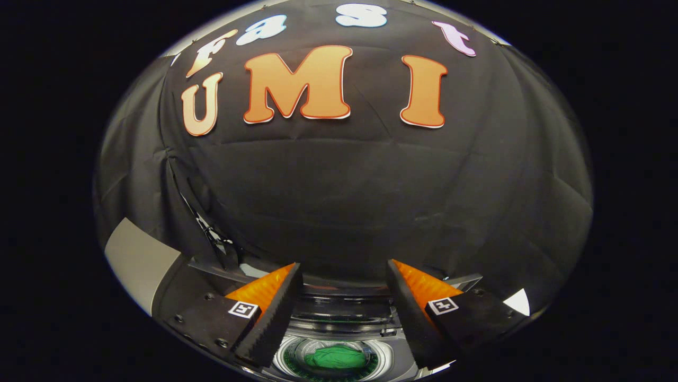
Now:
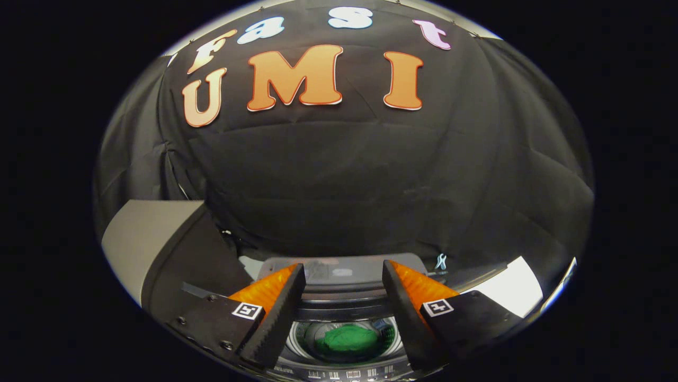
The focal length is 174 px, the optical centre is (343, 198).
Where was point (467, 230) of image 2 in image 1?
[477, 257]
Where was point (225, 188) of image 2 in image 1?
[226, 200]
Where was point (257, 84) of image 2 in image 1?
[254, 92]
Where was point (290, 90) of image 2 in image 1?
[289, 100]
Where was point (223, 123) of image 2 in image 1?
[220, 135]
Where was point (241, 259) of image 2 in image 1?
[242, 266]
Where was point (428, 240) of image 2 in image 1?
[435, 264]
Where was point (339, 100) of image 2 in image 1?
[347, 113]
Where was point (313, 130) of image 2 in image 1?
[317, 148]
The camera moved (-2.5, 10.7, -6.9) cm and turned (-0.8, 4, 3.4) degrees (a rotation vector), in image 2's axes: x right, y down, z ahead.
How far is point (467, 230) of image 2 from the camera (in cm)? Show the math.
Same point in image 1: (477, 257)
Lens distortion: too large to triangulate
Depth ≈ 84.0 cm
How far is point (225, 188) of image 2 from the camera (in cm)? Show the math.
Same point in image 1: (226, 200)
Lens distortion: too large to triangulate
Depth ≈ 80.6 cm
